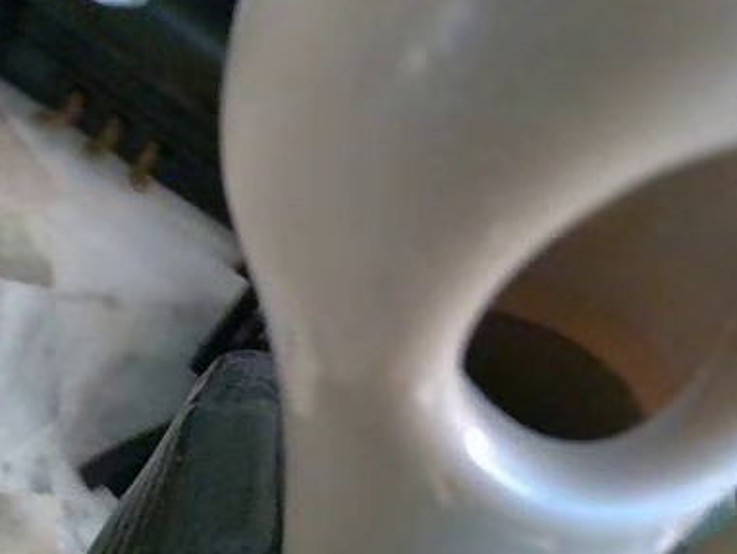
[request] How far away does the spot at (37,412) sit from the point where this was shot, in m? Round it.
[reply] Roughly 0.92 m.
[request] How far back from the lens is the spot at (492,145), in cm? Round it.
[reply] Roughly 4 cm.
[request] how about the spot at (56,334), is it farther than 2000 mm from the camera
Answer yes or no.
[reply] no
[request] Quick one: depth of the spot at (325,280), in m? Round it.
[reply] 0.05 m or so.
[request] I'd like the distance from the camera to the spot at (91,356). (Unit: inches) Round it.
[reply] It's about 40 in away.
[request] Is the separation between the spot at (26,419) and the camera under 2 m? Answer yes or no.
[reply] yes
